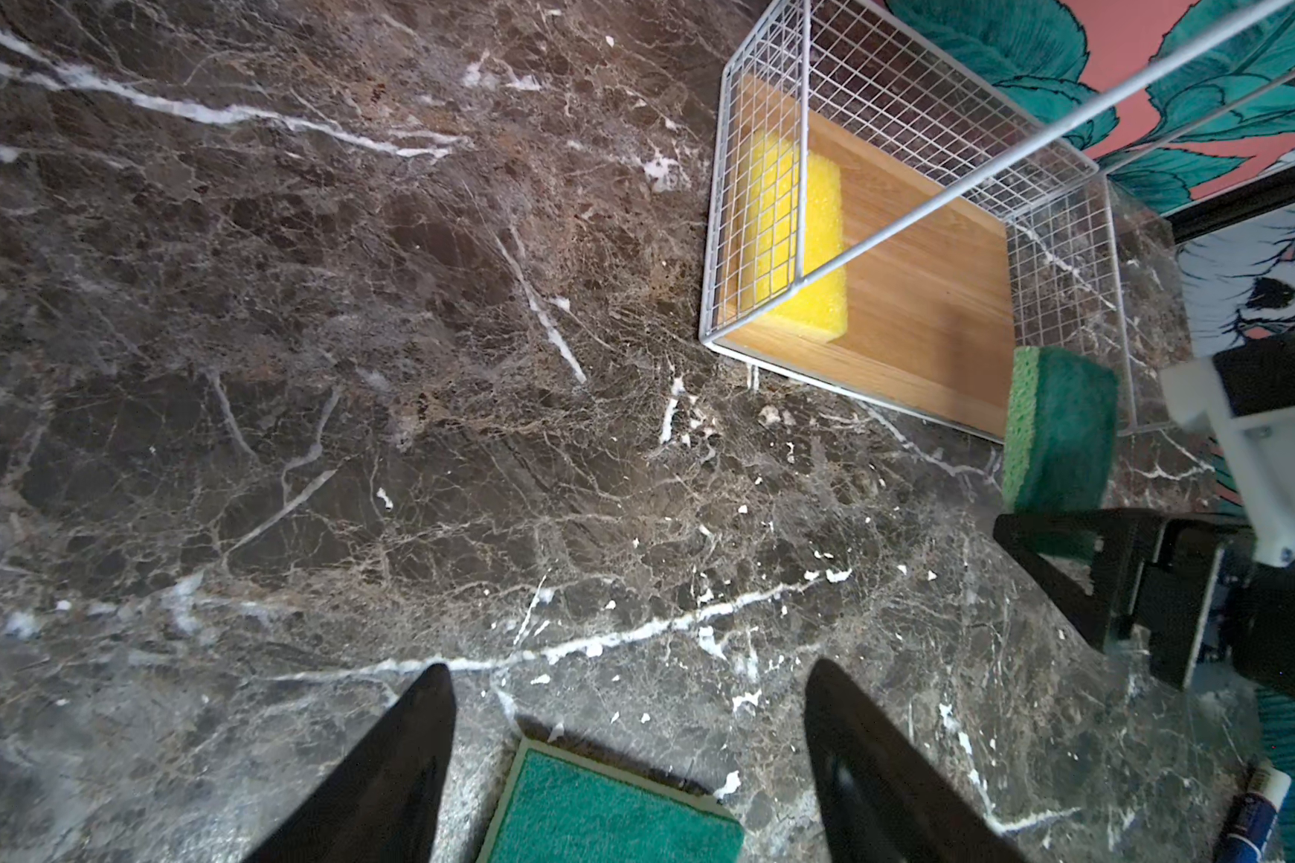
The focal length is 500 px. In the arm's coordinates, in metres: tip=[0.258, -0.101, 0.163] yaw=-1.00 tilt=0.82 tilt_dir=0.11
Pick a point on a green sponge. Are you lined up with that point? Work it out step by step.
Green sponge: at (1058, 425)
Where the gripper would land if lowered vertically: (485, 601)
Error right in the image ≈ 0.307 m
Error up in the image ≈ 0.084 m
Image right, in the arm's axes = (cos(yaw), sin(yaw)) = (cos(-1.00), sin(-1.00)) = (0.540, -0.841)
Image up, in the arm's axes = (-sin(yaw), cos(yaw)) = (0.841, 0.540)
Move = error right × image right + error up × image up = 0.307 × (0.540, -0.841) + 0.084 × (0.841, 0.540) = (0.236, -0.213) m
Target = tip + move = (0.258, -0.101) + (0.236, -0.213) = (0.494, -0.314) m
Distance to move = √(0.236² + (-0.213)²) = 0.318 m
Lined up (within 0.02 m)? 0.318 ≥ 0.02, so no
